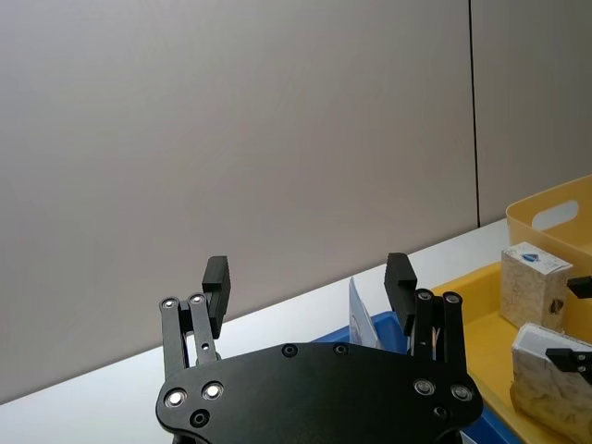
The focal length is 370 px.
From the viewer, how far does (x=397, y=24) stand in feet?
1.647

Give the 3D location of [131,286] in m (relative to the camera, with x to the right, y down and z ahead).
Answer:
(-0.231, 0.089, 0.514)

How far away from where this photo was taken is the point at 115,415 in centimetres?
46.0

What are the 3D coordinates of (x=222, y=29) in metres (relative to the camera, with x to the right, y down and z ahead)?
(-0.089, -0.238, 0.444)

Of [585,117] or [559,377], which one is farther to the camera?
[585,117]

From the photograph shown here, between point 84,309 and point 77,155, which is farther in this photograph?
point 84,309

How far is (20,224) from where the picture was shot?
436mm

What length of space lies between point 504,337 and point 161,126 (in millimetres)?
498

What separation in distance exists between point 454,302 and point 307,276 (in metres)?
0.474

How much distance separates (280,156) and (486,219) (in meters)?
0.445

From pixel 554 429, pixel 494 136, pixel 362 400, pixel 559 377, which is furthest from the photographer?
pixel 494 136

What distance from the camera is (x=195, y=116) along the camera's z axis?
1.529ft

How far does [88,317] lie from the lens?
0.508m

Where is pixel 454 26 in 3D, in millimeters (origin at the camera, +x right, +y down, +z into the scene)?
(234, -289, 528)

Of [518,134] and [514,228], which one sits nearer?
[514,228]

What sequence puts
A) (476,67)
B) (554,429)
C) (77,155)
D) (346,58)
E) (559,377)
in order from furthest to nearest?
(476,67), (346,58), (77,155), (554,429), (559,377)

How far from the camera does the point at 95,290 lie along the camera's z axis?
0.498 m

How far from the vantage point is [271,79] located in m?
0.481

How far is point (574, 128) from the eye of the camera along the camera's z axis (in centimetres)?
67.4

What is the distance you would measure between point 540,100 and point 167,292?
68.8 centimetres

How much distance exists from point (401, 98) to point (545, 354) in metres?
0.402

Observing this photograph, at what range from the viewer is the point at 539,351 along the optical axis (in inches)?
10.64

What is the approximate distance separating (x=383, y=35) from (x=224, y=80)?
0.756 ft
